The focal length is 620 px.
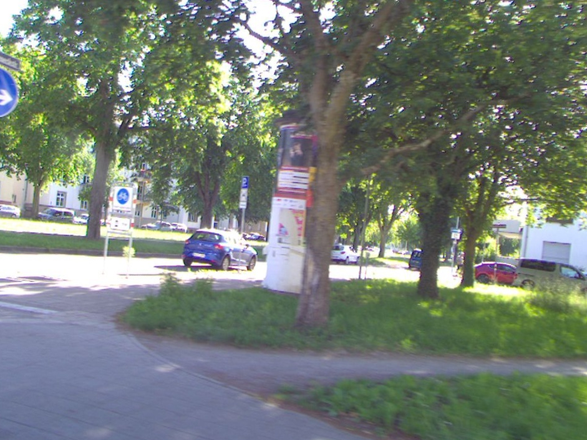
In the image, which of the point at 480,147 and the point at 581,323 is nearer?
the point at 581,323

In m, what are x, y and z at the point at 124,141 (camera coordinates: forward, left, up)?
(30.84, 8.67, 3.88)

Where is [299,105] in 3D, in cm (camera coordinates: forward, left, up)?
(888, -6, 157)

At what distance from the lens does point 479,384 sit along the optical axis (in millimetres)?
6340

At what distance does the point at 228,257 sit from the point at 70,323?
50.3 ft

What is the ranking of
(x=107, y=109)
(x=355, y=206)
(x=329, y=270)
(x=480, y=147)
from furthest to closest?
1. (x=355, y=206)
2. (x=107, y=109)
3. (x=480, y=147)
4. (x=329, y=270)

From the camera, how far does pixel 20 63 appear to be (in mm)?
9443

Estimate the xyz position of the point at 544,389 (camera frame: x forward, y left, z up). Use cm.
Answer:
(624, -243, -160)

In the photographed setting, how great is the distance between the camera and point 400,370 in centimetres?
699

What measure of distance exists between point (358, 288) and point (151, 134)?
1626 cm

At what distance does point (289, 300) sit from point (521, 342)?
13.3 ft

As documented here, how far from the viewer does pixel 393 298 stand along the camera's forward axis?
15565 mm

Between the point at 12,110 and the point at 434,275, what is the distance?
44.4ft

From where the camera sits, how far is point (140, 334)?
728 centimetres

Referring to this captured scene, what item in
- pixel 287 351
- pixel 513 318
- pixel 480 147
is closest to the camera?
pixel 287 351

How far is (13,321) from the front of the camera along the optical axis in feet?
23.6

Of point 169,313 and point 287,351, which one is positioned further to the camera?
point 169,313

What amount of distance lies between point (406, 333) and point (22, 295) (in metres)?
5.98

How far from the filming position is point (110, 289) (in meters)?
11.7

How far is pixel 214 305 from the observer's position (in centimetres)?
922

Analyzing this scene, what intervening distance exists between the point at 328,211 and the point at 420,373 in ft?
8.63

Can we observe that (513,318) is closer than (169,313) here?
No

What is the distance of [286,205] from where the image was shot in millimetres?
13604
